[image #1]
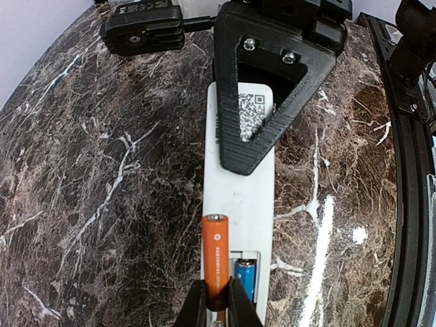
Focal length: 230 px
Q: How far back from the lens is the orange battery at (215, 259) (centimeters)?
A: 8
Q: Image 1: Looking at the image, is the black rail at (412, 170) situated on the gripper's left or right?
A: right
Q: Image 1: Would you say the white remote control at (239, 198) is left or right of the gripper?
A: right
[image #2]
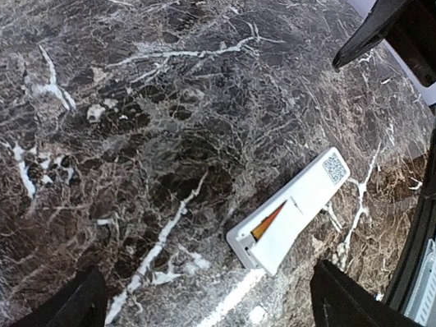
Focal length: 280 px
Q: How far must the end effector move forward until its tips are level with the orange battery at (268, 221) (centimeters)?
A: 9
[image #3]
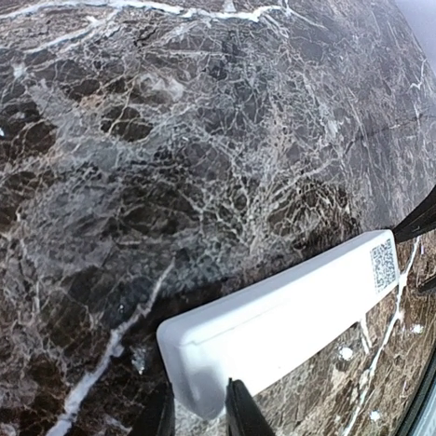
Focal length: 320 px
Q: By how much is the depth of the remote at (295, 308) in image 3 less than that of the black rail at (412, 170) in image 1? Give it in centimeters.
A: 11
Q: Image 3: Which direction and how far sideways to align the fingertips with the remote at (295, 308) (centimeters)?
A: 4 right
